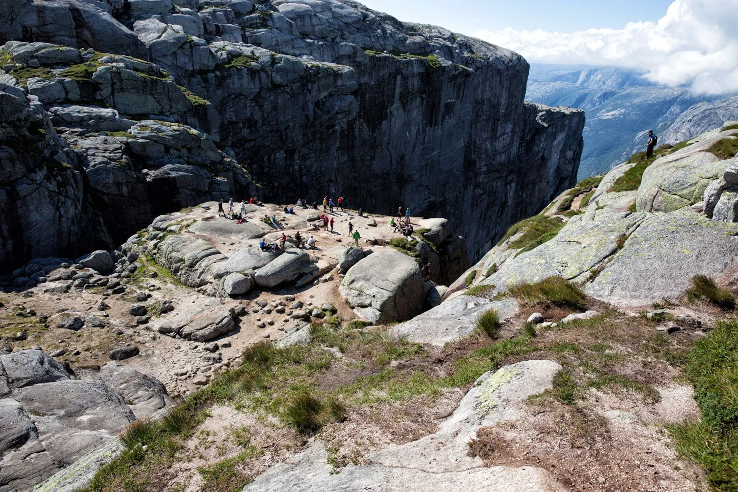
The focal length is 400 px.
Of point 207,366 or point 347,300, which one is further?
point 347,300

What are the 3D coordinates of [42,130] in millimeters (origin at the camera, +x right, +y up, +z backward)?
(-25968, 9195, -32250)

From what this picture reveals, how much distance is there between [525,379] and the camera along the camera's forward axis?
30.6 ft

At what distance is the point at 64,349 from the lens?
19.7 meters

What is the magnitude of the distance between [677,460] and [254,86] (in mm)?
61674

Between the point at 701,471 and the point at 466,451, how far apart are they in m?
3.55

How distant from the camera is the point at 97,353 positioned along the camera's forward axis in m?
19.9

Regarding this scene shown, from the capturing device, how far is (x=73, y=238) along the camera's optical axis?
3253cm

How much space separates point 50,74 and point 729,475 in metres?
56.8

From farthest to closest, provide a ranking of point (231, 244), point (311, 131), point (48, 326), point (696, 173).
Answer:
point (311, 131) > point (231, 244) > point (48, 326) > point (696, 173)

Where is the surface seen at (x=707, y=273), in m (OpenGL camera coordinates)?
(10.79, -0.89, -12.92)

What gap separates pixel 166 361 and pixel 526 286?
1716 centimetres

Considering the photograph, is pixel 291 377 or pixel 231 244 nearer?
pixel 291 377

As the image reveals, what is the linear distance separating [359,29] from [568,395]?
8175 cm

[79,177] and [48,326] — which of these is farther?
[79,177]

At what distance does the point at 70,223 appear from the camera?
3247 centimetres

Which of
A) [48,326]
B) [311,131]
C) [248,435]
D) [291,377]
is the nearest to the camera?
[248,435]

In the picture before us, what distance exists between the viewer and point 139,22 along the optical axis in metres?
58.1

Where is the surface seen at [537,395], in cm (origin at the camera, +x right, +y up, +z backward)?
(360, -317, -862)

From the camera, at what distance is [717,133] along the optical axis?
2111 cm

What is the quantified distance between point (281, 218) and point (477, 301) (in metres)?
23.3

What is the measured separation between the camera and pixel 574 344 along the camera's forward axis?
10.9 meters

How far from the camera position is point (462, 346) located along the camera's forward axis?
12766mm
